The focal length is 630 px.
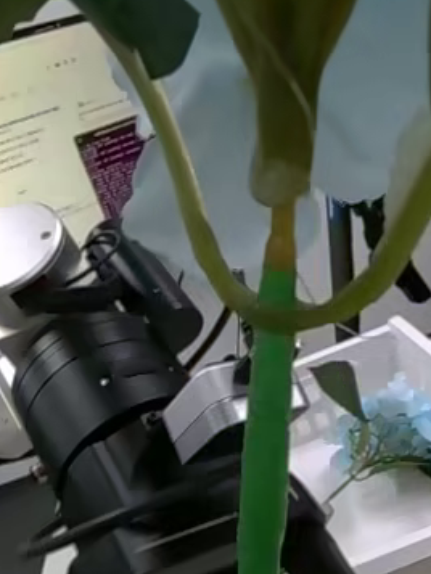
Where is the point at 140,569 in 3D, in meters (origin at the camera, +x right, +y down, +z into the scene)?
(-0.027, 0.101, 0.217)

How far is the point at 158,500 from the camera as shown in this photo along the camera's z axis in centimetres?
24.0

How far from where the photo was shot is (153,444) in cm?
26.6

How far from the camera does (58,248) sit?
1.138ft

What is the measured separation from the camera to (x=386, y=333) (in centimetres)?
73.1

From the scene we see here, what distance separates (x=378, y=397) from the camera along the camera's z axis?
0.626 meters

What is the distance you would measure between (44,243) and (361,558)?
38.3 cm

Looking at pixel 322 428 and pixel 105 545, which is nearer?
pixel 105 545

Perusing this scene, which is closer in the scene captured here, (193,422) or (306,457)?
(193,422)

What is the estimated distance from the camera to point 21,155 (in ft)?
5.324

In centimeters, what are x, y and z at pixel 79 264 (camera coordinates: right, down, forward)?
(-7.7, -1.2, 37.0)

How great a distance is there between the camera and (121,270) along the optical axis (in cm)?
37.5

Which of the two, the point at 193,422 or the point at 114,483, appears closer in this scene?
the point at 193,422

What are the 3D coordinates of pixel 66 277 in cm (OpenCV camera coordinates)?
(-8.1, -0.4, 35.5)

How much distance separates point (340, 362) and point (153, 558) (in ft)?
1.430

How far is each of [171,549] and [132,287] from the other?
0.570ft

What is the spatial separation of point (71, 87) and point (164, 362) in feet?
4.796

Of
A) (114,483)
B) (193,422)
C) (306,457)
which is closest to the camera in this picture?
(193,422)

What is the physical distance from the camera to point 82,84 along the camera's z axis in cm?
165.4

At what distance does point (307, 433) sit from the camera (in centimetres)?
77.6

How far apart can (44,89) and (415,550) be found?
1430 millimetres

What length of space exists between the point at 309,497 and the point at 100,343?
0.418 feet

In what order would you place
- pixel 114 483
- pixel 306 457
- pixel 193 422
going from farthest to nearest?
1. pixel 306 457
2. pixel 114 483
3. pixel 193 422
